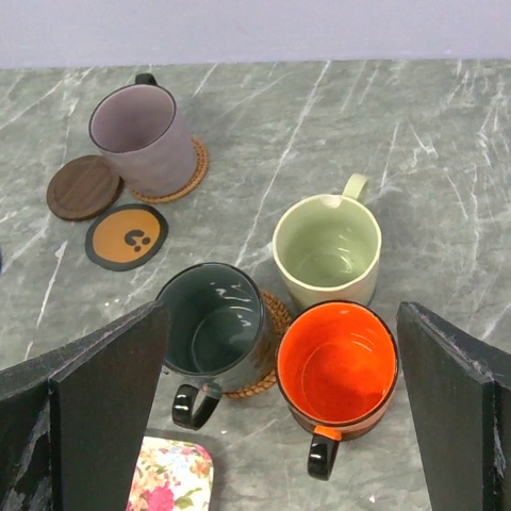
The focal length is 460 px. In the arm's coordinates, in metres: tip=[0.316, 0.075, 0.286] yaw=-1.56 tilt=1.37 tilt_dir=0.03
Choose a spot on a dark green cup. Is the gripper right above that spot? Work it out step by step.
Dark green cup: at (224, 341)
Where the gripper would land: (334, 430)
Gap right in the image: about -0.095 m
Gap up in the image: about 0.075 m
Image right, in the arm's axes = (cos(yaw), sin(yaw)) = (cos(-1.56), sin(-1.56)) = (0.011, -1.000)
Image up, in the arm's axes = (-sin(yaw), cos(yaw)) = (1.000, 0.011)
Move = gap right * image right + gap up * image up = -0.095 * (0.011, -1.000) + 0.075 * (1.000, 0.011) = (0.074, 0.096) m
New position = tip + move = (0.316, 0.075) + (0.074, 0.096) = (0.390, 0.171) m
Length of the move = sqrt(0.074^2 + 0.096^2) = 0.121 m
Lined up (within 0.02 m)? 0.121 >= 0.02, so no
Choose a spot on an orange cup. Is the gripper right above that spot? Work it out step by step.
Orange cup: at (336, 364)
Where the gripper would land: (334, 430)
Gap right in the image: about 0.005 m
Gap up in the image: about 0.052 m
Image right, in the arm's axes = (cos(yaw), sin(yaw)) = (cos(-1.56), sin(-1.56)) = (0.011, -1.000)
Image up, in the arm's axes = (-sin(yaw), cos(yaw)) = (1.000, 0.011)
Move = gap right * image right + gap up * image up = 0.005 * (0.011, -1.000) + 0.052 * (1.000, 0.011) = (0.052, -0.004) m
New position = tip + move = (0.316, 0.075) + (0.052, -0.004) = (0.368, 0.071) m
Length of the move = sqrt(0.052^2 + (-0.004)^2) = 0.052 m
Lined up (within 0.02 m)? 0.052 >= 0.02, so no
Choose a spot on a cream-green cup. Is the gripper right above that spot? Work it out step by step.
Cream-green cup: at (327, 234)
Where the gripper would land: (334, 430)
Gap right in the image: about 0.003 m
Gap up in the image: about 0.163 m
Image right, in the arm's axes = (cos(yaw), sin(yaw)) = (cos(-1.56), sin(-1.56)) = (0.011, -1.000)
Image up, in the arm's axes = (-sin(yaw), cos(yaw)) = (1.000, 0.011)
Move = gap right * image right + gap up * image up = 0.003 * (0.011, -1.000) + 0.163 * (1.000, 0.011) = (0.163, -0.001) m
New position = tip + move = (0.316, 0.075) + (0.163, -0.001) = (0.479, 0.074) m
Length of the move = sqrt(0.163^2 + (-0.001)^2) = 0.163 m
Lined up (within 0.02 m)? 0.163 >= 0.02, so no
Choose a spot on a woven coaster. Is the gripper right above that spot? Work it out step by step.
Woven coaster: at (199, 175)
Where the gripper would land: (334, 430)
Gap right in the image: about -0.142 m
Gap up in the image: about 0.274 m
Image right, in the arm's axes = (cos(yaw), sin(yaw)) = (cos(-1.56), sin(-1.56)) = (0.011, -1.000)
Image up, in the arm's axes = (-sin(yaw), cos(yaw)) = (1.000, 0.011)
Move = gap right * image right + gap up * image up = -0.142 * (0.011, -1.000) + 0.274 * (1.000, 0.011) = (0.272, 0.145) m
New position = tip + move = (0.316, 0.075) + (0.272, 0.145) = (0.588, 0.220) m
Length of the move = sqrt(0.272^2 + 0.145^2) = 0.308 m
Lined up (within 0.02 m)? 0.308 >= 0.02, so no
